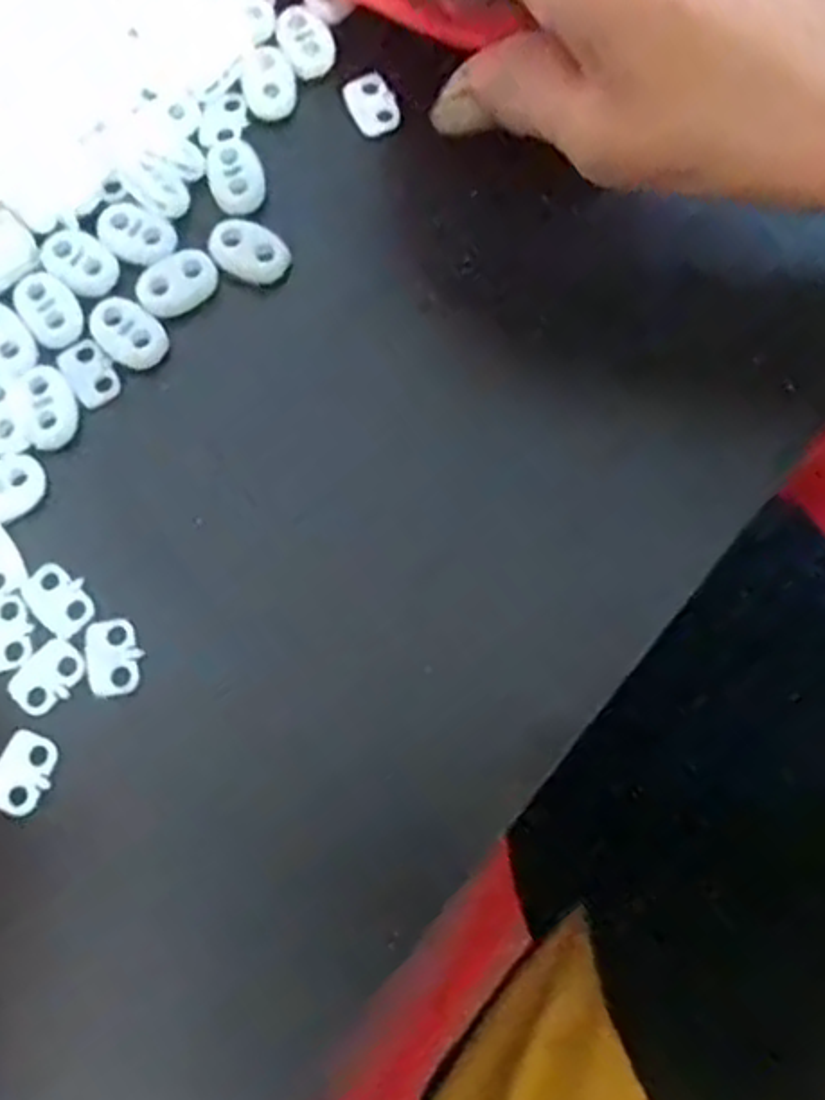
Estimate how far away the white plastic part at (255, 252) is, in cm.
29.6
